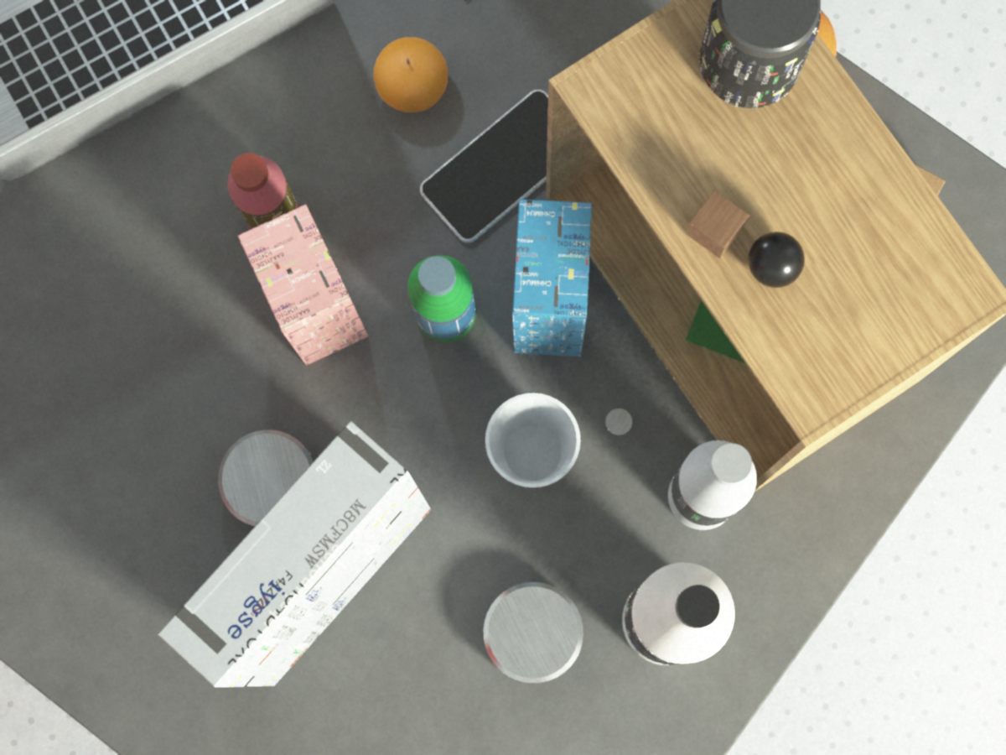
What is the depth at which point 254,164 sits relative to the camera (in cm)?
144.5

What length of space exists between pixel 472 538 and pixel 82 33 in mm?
587

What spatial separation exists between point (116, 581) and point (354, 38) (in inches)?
21.19

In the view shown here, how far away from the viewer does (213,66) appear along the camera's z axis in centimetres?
156.4

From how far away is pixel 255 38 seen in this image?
152.5cm

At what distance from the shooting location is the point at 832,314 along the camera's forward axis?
1234mm

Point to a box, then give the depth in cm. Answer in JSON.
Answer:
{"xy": [552, 277], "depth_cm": 137.9}

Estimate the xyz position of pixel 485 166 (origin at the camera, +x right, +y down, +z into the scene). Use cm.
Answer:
(-1.6, -19.1, 156.5)

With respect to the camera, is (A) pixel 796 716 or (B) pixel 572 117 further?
(A) pixel 796 716

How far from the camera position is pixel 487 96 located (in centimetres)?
158.5

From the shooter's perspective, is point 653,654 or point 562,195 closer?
point 653,654

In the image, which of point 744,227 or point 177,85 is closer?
point 744,227

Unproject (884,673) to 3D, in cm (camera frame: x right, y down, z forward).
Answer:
(50.2, 39.0, 227.9)

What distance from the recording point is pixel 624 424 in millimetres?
1528

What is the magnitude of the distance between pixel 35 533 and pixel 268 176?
38.0 cm

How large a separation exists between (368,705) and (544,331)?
0.358 m

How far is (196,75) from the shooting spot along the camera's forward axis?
1.556 metres

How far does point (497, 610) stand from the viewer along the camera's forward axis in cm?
147.0
